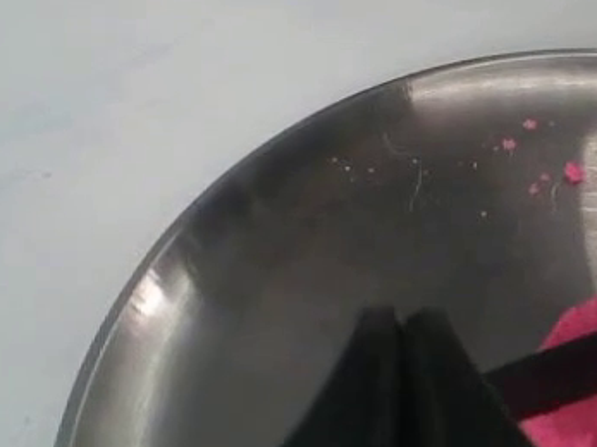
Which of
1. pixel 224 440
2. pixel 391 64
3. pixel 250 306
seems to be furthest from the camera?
pixel 391 64

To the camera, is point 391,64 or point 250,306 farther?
point 391,64

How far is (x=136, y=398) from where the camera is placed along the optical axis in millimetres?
216

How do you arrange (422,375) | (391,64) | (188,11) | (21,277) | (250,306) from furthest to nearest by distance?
(188,11), (391,64), (21,277), (250,306), (422,375)

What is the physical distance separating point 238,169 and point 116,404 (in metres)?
0.076

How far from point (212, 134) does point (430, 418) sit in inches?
8.42

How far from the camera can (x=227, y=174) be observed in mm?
254

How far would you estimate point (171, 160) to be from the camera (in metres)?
0.285

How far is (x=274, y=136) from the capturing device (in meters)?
0.264

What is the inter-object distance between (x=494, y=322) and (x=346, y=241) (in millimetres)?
49

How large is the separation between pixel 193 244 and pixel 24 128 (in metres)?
0.099

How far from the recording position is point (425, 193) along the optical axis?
255mm

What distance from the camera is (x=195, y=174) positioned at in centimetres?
27.9

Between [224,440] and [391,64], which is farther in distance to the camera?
[391,64]

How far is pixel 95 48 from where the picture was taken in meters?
0.333

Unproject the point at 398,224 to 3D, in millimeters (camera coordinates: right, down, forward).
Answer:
(29, 0, 248)

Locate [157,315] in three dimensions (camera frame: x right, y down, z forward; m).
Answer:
(-0.036, 0.023, 0.229)

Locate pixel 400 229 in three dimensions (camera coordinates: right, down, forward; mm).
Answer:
(30, 2, 247)

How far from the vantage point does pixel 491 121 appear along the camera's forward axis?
10.57 inches

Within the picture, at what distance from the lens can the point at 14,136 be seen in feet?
0.989

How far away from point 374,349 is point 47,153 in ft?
0.707

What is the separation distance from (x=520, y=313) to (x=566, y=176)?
0.054m

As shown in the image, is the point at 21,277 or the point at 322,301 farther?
the point at 21,277
